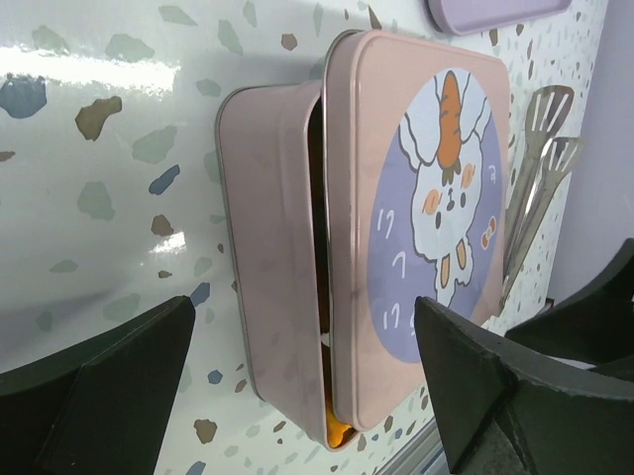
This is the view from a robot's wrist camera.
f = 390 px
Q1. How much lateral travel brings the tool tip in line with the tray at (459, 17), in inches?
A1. Right: 4.4 in.

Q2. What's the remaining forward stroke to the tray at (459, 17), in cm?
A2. 23.8 cm.

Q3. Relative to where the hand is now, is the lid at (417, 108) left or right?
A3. Right.

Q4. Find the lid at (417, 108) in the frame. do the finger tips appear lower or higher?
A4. Lower.

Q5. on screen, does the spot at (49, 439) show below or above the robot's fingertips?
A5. Below.

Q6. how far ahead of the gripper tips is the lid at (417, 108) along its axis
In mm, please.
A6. 74 mm.

